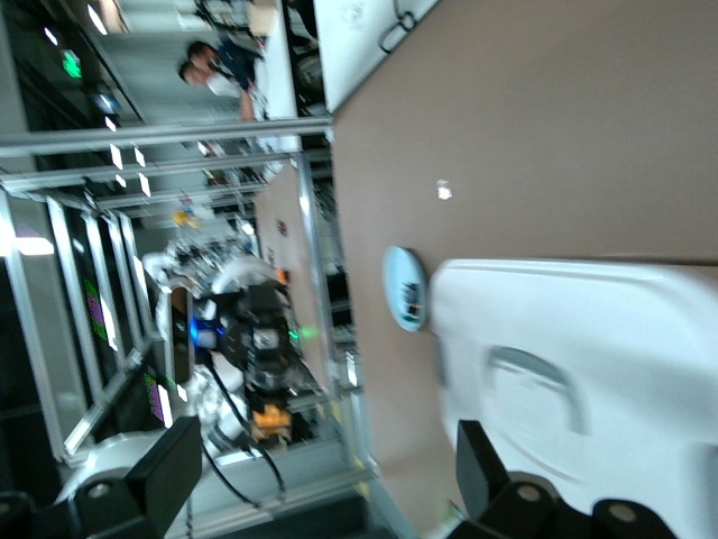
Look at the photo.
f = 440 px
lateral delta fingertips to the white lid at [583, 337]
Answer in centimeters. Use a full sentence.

With respect to the gripper tips, the lateral displacement of the white lid at [583, 337] is 15.6 centimeters to the right.

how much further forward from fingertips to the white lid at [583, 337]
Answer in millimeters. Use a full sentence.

Counting only the direction the gripper points, the white lid at [583, 337] is ahead of the jaw tips by 116 millimeters.

